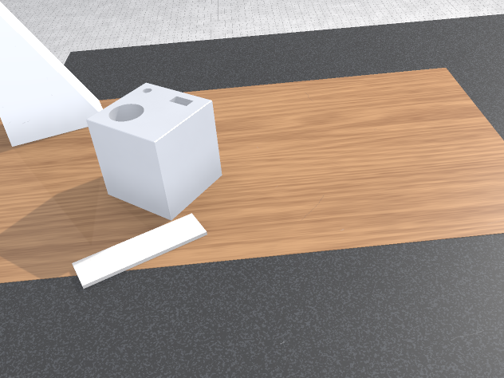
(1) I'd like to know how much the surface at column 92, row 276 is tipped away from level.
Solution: 1°.
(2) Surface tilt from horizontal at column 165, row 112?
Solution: 0°.
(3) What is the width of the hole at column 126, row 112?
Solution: 2.9cm.
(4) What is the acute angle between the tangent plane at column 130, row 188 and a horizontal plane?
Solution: 90°.
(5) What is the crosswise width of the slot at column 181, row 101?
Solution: 1.0cm.
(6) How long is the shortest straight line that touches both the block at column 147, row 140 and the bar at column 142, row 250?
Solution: 0.5cm.
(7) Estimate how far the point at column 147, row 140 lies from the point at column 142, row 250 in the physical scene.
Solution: 8.5cm.
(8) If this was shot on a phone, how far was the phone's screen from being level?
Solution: 52°.
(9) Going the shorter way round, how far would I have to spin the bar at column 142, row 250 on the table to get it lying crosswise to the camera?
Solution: 30°.
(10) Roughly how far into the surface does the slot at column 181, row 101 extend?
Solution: 0.6cm.
